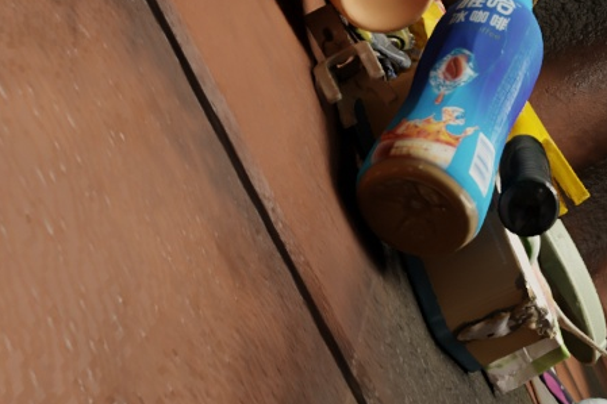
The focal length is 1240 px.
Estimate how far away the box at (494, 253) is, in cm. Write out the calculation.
Edges: (362, 92), (531, 378)
Real span ≈ 19.3 cm
Span in pixels = √((531 - 362)² + (378 - 92)²) = 332 px
Depth = focal length · real span / span in pixels = 1240 · 19.3 / 332 = 72.1 cm
